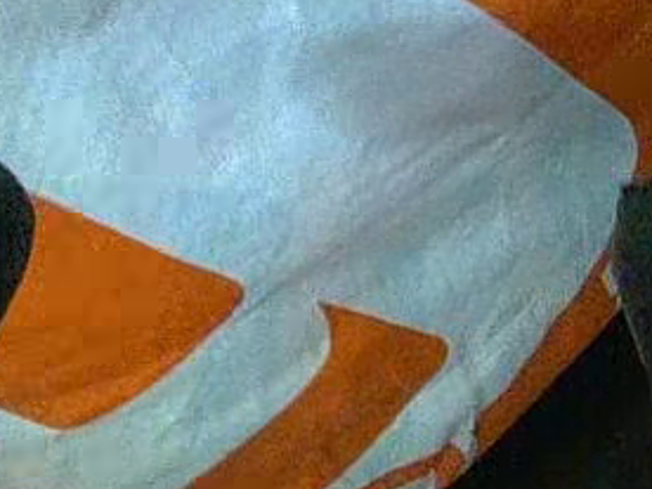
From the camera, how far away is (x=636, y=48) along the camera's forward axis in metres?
0.22

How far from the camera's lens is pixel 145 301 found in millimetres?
180

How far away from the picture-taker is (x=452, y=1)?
0.579 feet

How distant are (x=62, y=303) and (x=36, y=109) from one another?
40mm

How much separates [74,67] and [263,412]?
0.10 metres

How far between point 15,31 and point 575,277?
17.4cm

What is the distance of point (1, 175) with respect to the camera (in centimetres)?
9.6

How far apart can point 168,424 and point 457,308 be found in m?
0.07

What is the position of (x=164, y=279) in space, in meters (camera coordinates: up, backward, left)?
(-0.006, -0.179, 0.030)

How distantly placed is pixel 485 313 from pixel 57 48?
0.14 metres

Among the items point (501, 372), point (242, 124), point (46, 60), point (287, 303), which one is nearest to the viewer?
point (46, 60)

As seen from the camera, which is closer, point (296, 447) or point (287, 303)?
point (287, 303)

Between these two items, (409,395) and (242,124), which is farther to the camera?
(409,395)

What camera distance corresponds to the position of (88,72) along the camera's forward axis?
0.15 meters

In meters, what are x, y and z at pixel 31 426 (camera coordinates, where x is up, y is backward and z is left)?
(-0.036, -0.190, 0.058)

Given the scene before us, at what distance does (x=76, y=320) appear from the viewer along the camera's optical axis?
0.578ft

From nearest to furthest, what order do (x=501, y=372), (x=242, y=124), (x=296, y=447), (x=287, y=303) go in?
(x=242, y=124) → (x=287, y=303) → (x=296, y=447) → (x=501, y=372)

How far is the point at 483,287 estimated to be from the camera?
237 millimetres

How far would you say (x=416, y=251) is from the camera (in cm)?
21.3

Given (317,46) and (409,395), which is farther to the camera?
(409,395)

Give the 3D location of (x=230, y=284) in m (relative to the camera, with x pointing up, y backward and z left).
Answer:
(-0.008, -0.187, 0.019)

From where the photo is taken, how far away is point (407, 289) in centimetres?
21.9

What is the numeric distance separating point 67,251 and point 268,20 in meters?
0.05
